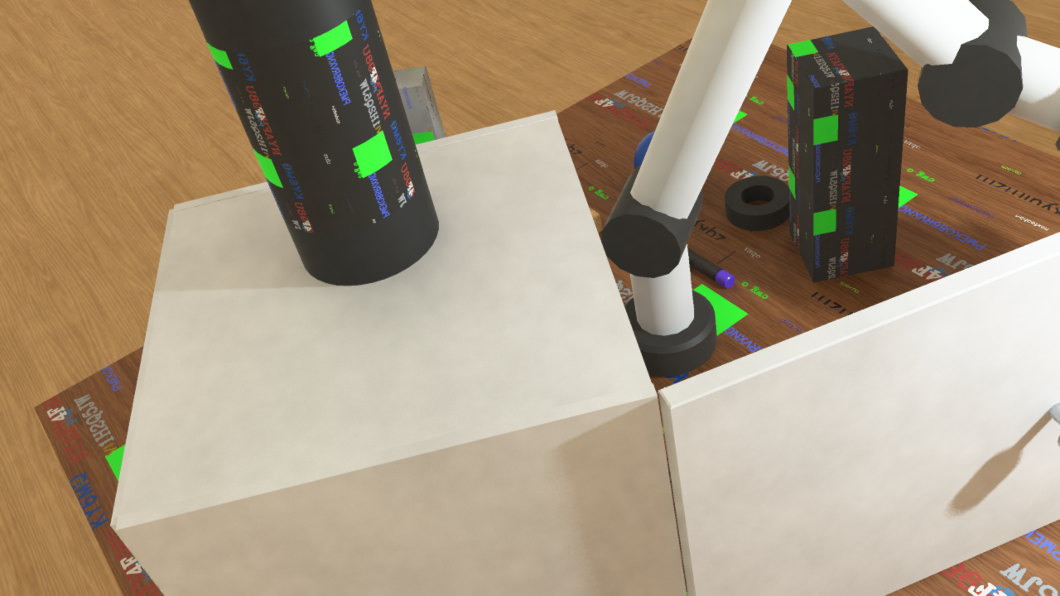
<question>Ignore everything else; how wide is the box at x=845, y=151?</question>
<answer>In reality, the box at x=845, y=151 is 3.8 inches wide.</answer>
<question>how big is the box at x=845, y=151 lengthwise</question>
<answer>The overall length of the box at x=845, y=151 works out to 8.3 inches.</answer>
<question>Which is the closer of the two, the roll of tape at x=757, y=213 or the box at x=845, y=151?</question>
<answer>Between the roll of tape at x=757, y=213 and the box at x=845, y=151, the one that comes first in depth is the box.</answer>
